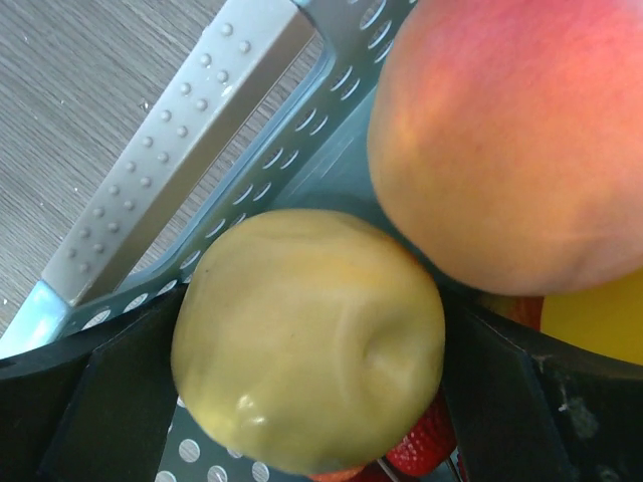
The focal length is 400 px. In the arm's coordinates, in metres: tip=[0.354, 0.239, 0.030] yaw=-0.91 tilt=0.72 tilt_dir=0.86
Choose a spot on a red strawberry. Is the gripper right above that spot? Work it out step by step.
Red strawberry: pixel (423, 458)
Going straight down, the gripper lands at: (310, 292)
Offset right in the image: about 0.042 m
Offset up in the image: about -0.050 m
Image right, in the arm's axes = (cos(yaw), sin(yaw)) = (cos(-0.91), sin(-0.91)) = (0.614, -0.790)
Image up, in the arm's axes = (-sin(yaw), cos(yaw)) = (0.790, 0.614)
Move = offset right * image right + offset up * image up = 0.042 * (0.614, -0.790) + (-0.050) * (0.790, 0.614) = (-0.014, -0.064) m
Target = tip + move = (0.354, 0.239) + (-0.014, -0.064) = (0.340, 0.175) m
Length of the move = sqrt((-0.014)^2 + (-0.064)^2) = 0.066 m
Lined up (within 0.02 m)? 0.066 >= 0.02, so no
